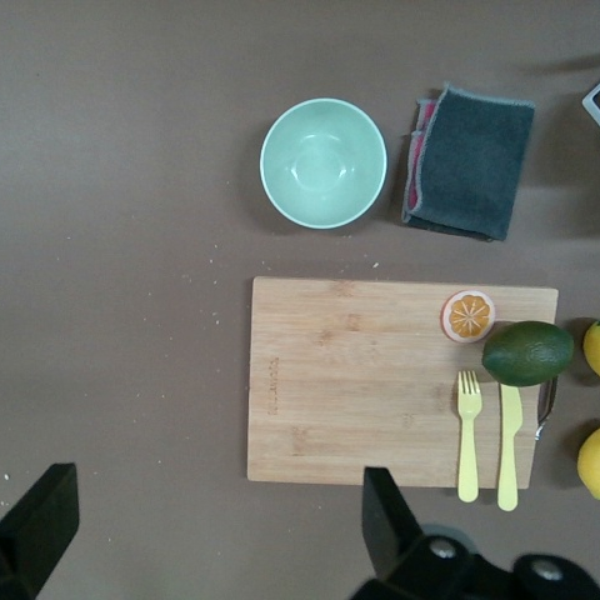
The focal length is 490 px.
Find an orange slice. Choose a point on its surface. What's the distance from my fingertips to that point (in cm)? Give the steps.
Where the fingertips would meet: at (225, 478), depth ~ 16.4 cm
Orange slice: at (469, 311), depth ~ 51.5 cm
Ahead = object depth - fingertip depth = 51.5 - 16.4 = 35.1 cm
Right of the fingertips ~ 23.8 cm
Down from the fingertips ~ -4.9 cm
Total distance = sqrt(ahead**2 + right**2 + down**2) = sqrt(35.1**2 + 23.8**2 + (-4.9)**2) = 42.7 cm
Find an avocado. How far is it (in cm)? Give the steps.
Position in the image: (526, 353)
Edge pixels: (528, 321), (528, 385)
Size in pixels = 385 - 321 = 64 px
Physical size ~ 6.3 cm
Distance = focal length * physical size / size in pixels = 490 * 6.3 / 64 = 48.2 cm
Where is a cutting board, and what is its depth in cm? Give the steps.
Position in the image: (355, 363)
Edge pixels: (398, 483), (405, 283)
Size in pixels = sqrt((405 - 398)**2 + (483 - 283)**2) = 200 px
Physical size ~ 23.4 cm
Distance = focal length * physical size / size in pixels = 490 * 23.4 / 200 = 57.3 cm
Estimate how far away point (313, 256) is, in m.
0.527
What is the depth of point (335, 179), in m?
0.497
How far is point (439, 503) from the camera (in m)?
0.577
